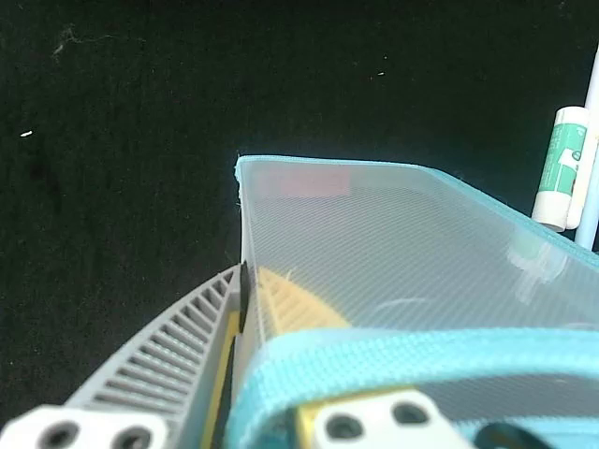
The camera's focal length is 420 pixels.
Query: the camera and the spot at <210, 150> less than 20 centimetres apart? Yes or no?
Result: No
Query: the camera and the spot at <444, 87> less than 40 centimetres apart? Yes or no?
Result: Yes
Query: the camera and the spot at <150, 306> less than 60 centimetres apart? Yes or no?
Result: Yes
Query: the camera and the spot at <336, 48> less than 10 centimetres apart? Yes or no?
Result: No
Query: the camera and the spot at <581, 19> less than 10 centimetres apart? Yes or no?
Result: No
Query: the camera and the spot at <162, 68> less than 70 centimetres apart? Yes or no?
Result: Yes
